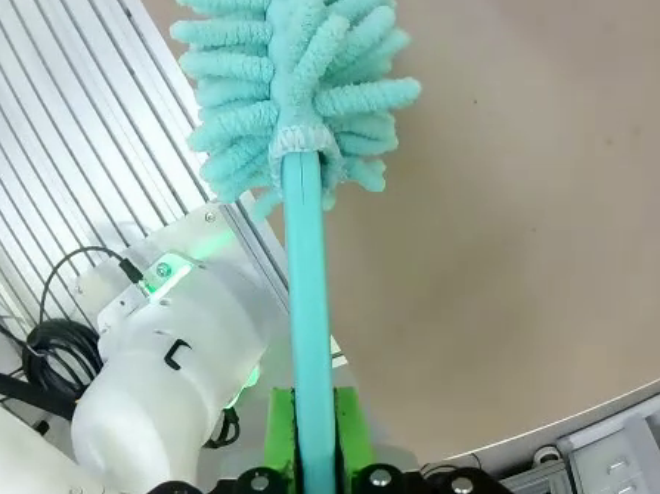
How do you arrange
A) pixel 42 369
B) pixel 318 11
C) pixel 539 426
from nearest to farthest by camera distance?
pixel 318 11, pixel 539 426, pixel 42 369

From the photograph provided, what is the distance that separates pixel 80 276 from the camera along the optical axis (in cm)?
61.4

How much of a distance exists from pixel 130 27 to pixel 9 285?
15.57 inches

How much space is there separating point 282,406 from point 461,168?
281 mm

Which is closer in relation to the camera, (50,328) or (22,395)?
(22,395)

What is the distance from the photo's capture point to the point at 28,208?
59.2 cm

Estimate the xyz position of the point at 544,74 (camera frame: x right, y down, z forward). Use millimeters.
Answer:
(151, -120, 339)

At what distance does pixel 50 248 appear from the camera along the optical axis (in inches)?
23.94

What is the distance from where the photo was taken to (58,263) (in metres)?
0.601

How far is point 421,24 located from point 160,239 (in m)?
0.375

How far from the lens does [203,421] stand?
1.410 feet

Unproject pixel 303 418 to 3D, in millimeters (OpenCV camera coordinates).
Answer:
(-6, 40, 121)

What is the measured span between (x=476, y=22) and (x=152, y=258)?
42.5 cm

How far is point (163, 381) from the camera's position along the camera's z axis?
1.339 ft

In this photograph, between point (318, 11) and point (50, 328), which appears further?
point (50, 328)

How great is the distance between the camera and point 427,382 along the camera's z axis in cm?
44.2

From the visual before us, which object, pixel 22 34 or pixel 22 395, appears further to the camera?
pixel 22 34

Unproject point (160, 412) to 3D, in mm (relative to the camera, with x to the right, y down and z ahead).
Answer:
(-130, 128, 382)

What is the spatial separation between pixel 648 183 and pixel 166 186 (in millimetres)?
468

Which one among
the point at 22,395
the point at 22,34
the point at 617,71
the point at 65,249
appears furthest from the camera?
the point at 65,249

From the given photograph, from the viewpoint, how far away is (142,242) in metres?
0.581

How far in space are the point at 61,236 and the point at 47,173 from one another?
0.082 metres

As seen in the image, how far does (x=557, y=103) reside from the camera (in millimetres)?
345
